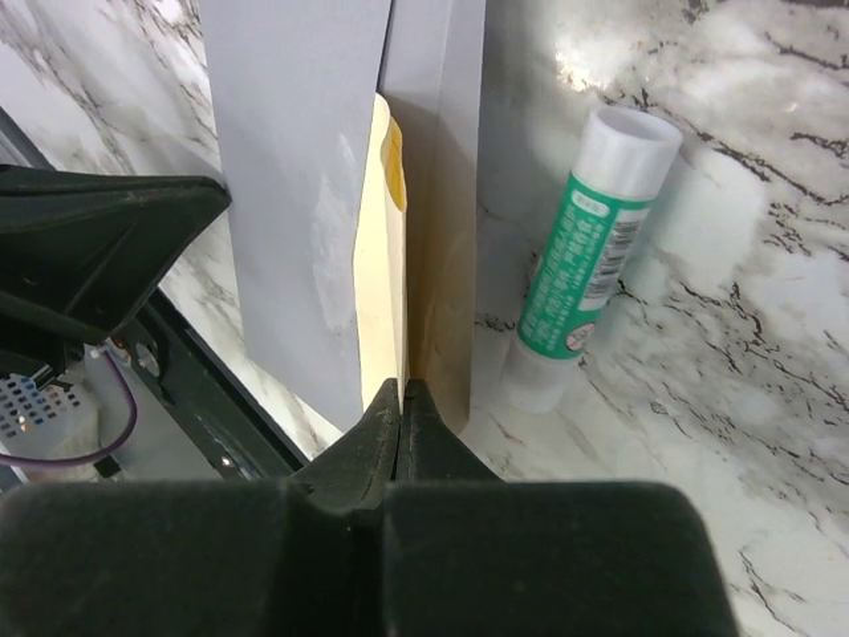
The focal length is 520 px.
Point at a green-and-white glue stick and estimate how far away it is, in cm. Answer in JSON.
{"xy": [629, 146], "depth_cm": 10.1}
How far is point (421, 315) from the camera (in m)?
0.148
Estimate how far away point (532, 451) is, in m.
0.188
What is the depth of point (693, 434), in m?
0.143
